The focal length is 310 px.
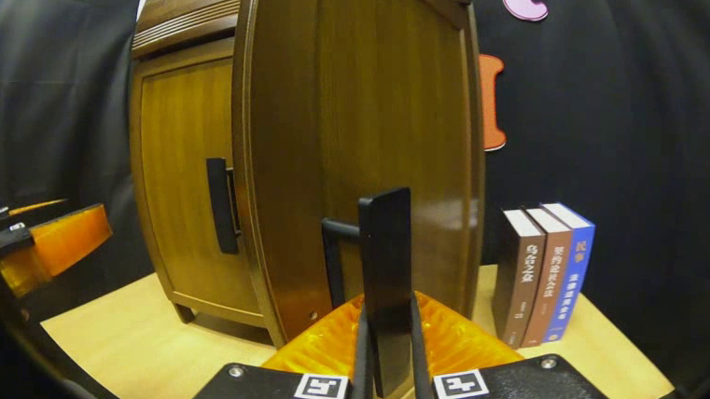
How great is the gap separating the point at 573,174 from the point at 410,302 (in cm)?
89.6

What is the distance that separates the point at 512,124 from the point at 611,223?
526 mm

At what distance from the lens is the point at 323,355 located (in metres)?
0.096

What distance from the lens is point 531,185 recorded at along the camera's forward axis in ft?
2.643

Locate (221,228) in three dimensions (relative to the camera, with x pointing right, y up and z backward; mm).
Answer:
(-194, -54, -404)

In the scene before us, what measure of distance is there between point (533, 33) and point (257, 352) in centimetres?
122.0

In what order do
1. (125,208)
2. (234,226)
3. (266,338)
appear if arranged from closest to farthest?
1. (234,226)
2. (266,338)
3. (125,208)

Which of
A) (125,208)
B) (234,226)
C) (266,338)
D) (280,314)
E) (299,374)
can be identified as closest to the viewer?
(299,374)

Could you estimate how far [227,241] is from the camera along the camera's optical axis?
0.411 metres

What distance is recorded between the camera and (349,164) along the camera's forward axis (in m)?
0.177

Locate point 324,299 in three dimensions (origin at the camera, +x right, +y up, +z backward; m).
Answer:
(-0.019, -0.069, -0.172)

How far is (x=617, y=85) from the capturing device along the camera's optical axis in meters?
0.612

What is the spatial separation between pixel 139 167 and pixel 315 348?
51.1 centimetres

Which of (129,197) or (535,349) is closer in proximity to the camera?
(535,349)

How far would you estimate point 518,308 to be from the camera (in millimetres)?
421

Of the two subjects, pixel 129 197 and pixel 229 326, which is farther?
pixel 129 197

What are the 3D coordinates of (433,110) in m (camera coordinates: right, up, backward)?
(0.072, 0.093, -0.258)

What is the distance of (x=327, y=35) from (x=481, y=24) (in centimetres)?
85.8

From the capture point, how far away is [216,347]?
517 millimetres

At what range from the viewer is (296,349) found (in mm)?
100

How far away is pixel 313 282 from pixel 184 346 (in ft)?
1.903

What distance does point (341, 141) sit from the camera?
0.558 feet

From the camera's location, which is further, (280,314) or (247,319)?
(247,319)
